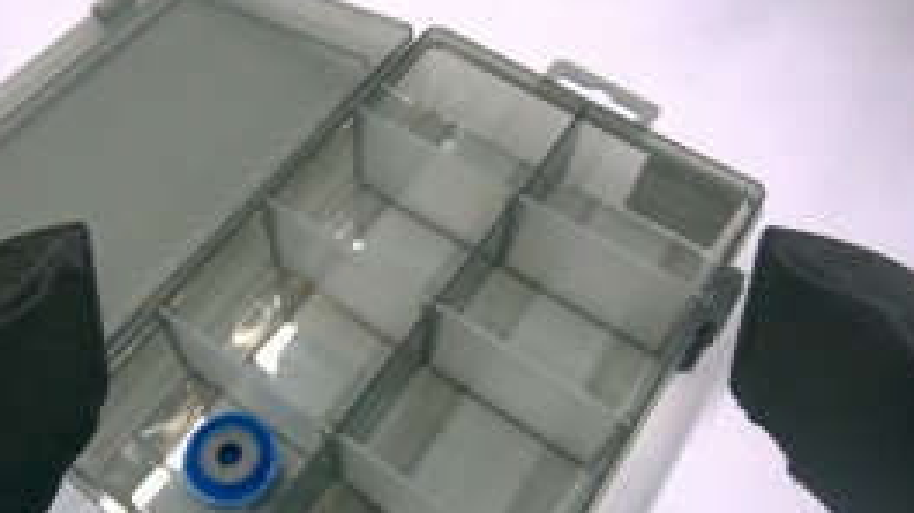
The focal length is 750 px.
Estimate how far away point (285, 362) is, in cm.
25.6
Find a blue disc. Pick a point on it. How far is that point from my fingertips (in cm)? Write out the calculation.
Where the fingertips would meet: at (400, 262), depth ≈ 10.8 cm
Blue disc: at (230, 459), depth ≈ 23.6 cm
Ahead = object depth − fingertip depth = 23.6 − 10.8 = 12.8 cm
Right of the fingertips ≈ -4.8 cm
Down from the fingertips ≈ 5.6 cm
Straight-line distance = √(ahead² + right² + down²) = √(12.8² + (-4.8)² + 5.6²) = 14.8 cm
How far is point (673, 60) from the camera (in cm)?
32.8
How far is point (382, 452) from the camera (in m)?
0.240
